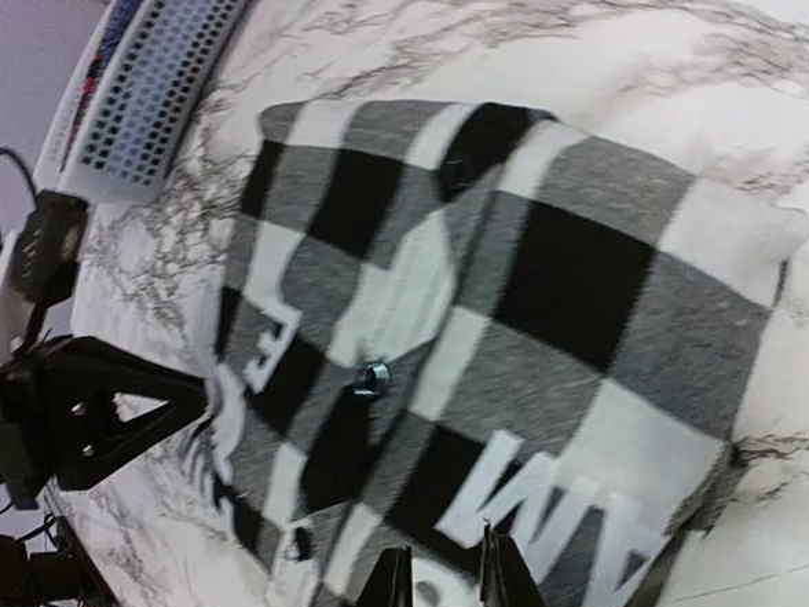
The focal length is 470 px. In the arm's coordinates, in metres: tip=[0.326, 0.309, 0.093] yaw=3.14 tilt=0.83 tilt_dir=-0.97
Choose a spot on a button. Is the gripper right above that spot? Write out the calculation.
Button: pixel (372, 386)
Going straight down, the gripper lands at: (502, 532)
Offset right in the picture ≈ -0.042 m
Offset up in the picture ≈ 0.044 m
Picture right, in the arm's axes = (cos(yaw), sin(yaw)) = (cos(3.14), sin(3.14)) = (-1.000, 0.002)
Picture up, in the arm's axes = (-sin(yaw), cos(yaw)) = (-0.002, -1.000)
Move = offset right * picture right + offset up * picture up = -0.042 * (-1.000, 0.002) + 0.044 * (-0.002, -1.000) = (0.042, -0.044) m
Goal = tip + move = (0.326, 0.309) + (0.042, -0.044) = (0.368, 0.265) m
Distance to move = sqrt(0.042^2 + (-0.044)^2) = 0.061 m
Lined up (within 0.02 m)? 0.061 >= 0.02, so no
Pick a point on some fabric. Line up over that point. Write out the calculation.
Fabric: pixel (560, 295)
Going straight down, the gripper lands at: (502, 532)
Offset right in the picture ≈ 0.020 m
Offset up in the picture ≈ 0.064 m
Picture right, in the arm's axes = (cos(yaw), sin(yaw)) = (cos(3.14), sin(3.14)) = (-1.000, 0.002)
Picture up, in the arm's axes = (-sin(yaw), cos(yaw)) = (-0.002, -1.000)
Move = offset right * picture right + offset up * picture up = 0.020 * (-1.000, 0.002) + 0.064 * (-0.002, -1.000) = (-0.020, -0.064) m
Goal = tip + move = (0.326, 0.309) + (-0.020, -0.064) = (0.306, 0.245) m
Distance to move = sqrt((-0.020)^2 + (-0.064)^2) = 0.067 m
Lined up before the move (within 0.02 m)? 0.067 >= 0.02, so no
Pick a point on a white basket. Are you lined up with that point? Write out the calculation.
White basket: pixel (142, 106)
Going straight down, the gripper lands at: (502, 532)
Offset right in the picture ≈ -0.302 m
Offset up in the picture ≈ 0.286 m
Picture right, in the arm's axes = (cos(yaw), sin(yaw)) = (cos(3.14), sin(3.14)) = (-1.000, 0.002)
Picture up, in the arm's axes = (-sin(yaw), cos(yaw)) = (-0.002, -1.000)
Move = offset right * picture right + offset up * picture up = -0.302 * (-1.000, 0.002) + 0.286 * (-0.002, -1.000) = (0.301, -0.287) m
Goal = tip + move = (0.326, 0.309) + (0.301, -0.287) = (0.627, 0.022) m
Distance to move = sqrt(0.301^2 + (-0.287)^2) = 0.416 m
Lined up (within 0.02 m)? 0.416 >= 0.02, so no
